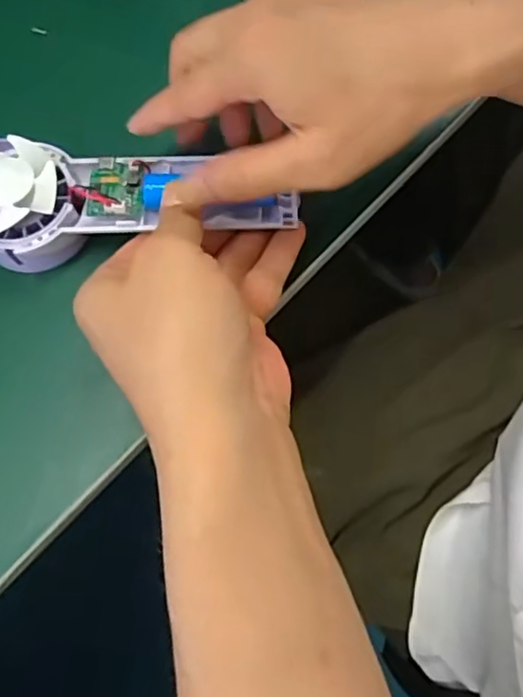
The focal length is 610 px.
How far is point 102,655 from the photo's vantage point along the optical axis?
469mm

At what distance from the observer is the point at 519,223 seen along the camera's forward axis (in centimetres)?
51.9

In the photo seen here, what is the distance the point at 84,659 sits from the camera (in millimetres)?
463

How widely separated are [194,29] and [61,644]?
394mm

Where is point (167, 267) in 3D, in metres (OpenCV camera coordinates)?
(-0.036, -0.035, 0.237)

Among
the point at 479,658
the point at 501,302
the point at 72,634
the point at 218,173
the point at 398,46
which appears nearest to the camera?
the point at 398,46

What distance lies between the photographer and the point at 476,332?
1.443ft

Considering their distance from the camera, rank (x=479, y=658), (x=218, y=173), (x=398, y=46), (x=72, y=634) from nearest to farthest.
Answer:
(x=398, y=46)
(x=218, y=173)
(x=479, y=658)
(x=72, y=634)

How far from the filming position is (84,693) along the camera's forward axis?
0.453 metres

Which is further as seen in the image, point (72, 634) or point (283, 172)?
point (72, 634)

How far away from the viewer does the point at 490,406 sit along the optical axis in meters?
0.428

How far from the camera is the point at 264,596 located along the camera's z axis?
0.228 metres

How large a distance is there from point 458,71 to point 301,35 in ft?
0.219

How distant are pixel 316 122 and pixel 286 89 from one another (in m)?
0.018

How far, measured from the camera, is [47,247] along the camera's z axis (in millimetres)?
307

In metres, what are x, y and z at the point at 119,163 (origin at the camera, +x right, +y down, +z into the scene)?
(-0.075, -0.101, 0.309)

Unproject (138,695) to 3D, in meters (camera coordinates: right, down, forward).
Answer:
(-0.079, 0.207, 0.468)

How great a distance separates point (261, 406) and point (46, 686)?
29.3 cm

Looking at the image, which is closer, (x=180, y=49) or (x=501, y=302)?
(x=180, y=49)

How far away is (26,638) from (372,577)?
0.223 metres

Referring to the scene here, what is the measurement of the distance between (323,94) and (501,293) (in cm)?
36.9

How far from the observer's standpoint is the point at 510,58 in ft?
0.753
